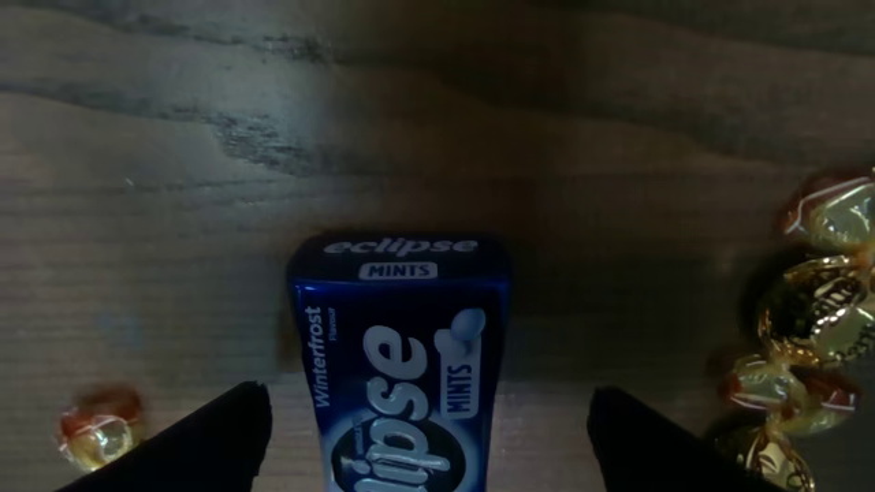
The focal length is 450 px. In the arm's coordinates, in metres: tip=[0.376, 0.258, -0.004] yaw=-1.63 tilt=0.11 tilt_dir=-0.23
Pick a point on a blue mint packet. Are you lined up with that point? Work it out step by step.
Blue mint packet: pixel (399, 295)
Spot straight below the gripper: (436, 387)
Offset right in the picture ≈ -0.007 m
Offset up in the picture ≈ 0.031 m
Picture right, in the arm's axes = (cos(yaw), sin(yaw)) = (cos(-1.63), sin(-1.63)) = (-0.059, -0.998)
Picture up, in the arm's axes = (-sin(yaw), cos(yaw)) = (0.998, -0.059)
Move = offset right × picture right + offset up × picture up = -0.007 × (-0.059, -0.998) + 0.031 × (0.998, -0.059) = (0.031, 0.005) m
Goal = tip + move = (0.376, 0.258) + (0.031, 0.005) = (0.407, 0.263) m
Length of the move = √(0.031² + 0.005²) = 0.031 m
Lined up (within 0.02 m)? 0.031 ≥ 0.02, so no
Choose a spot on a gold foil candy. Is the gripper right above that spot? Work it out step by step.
Gold foil candy: pixel (818, 302)
Spot straight below the gripper: (436, 387)
Offset right in the picture ≈ 0.074 m
Offset up in the picture ≈ 0.024 m
Picture right, in the arm's axes = (cos(yaw), sin(yaw)) = (cos(-1.63), sin(-1.63)) = (-0.059, -0.998)
Picture up, in the arm's axes = (-sin(yaw), cos(yaw)) = (0.998, -0.059)
Move = offset right × picture right + offset up × picture up = 0.074 × (-0.059, -0.998) + 0.024 × (0.998, -0.059) = (0.020, -0.075) m
Goal = tip + move = (0.376, 0.258) + (0.020, -0.075) = (0.396, 0.183) m
Length of the move = √(0.020² + (-0.075)²) = 0.078 m
Lined up (within 0.02 m)? 0.078 ≥ 0.02, so no
